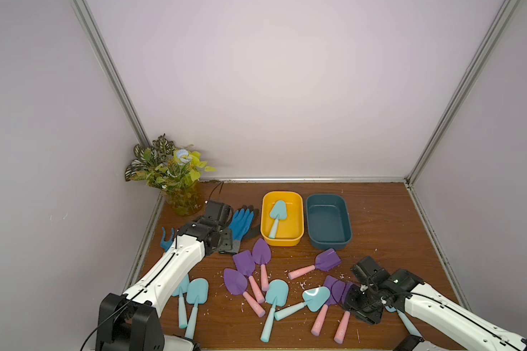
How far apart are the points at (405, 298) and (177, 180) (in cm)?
82.1
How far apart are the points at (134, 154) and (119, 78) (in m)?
0.26
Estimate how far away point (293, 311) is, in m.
0.84
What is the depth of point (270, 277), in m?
0.93
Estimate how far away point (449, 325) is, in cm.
48.1
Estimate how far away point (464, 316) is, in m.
0.48
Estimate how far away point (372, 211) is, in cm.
111.6
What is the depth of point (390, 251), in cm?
99.4
